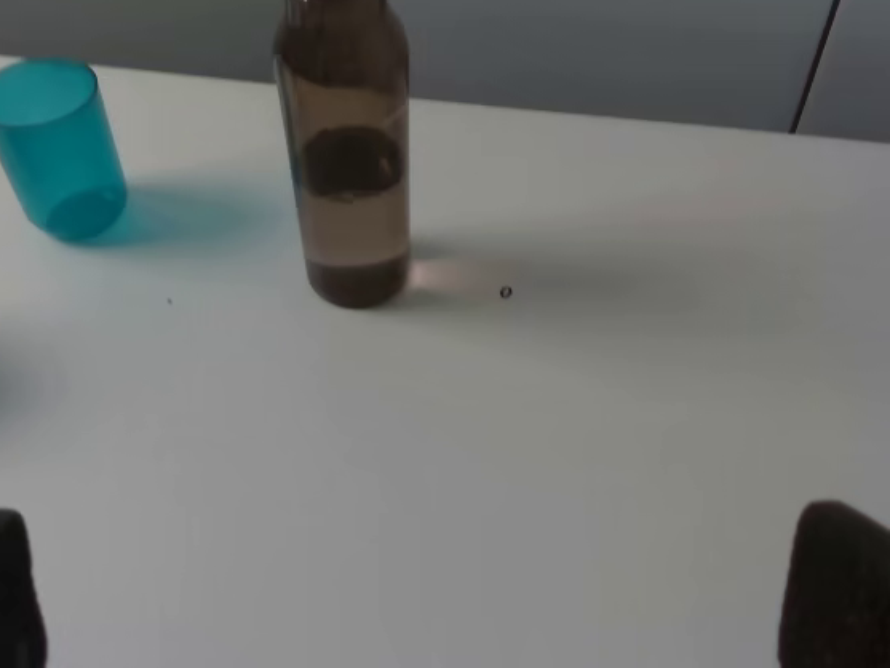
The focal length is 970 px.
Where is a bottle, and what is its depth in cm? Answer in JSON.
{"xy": [344, 141], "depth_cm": 43.4}
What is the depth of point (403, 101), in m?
0.438
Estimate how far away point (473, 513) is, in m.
0.450
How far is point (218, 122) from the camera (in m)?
0.645
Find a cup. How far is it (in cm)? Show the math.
Pixel: (51, 147)
Edge pixels: (20, 61), (103, 232)
Span in pixels = sqrt((103 - 20)^2 + (232 - 61)^2) = 190 px
Real span: about 10.4 cm
Depth = focal length * real span / span in pixels = 970 * 10.4 / 190 = 53.1 cm
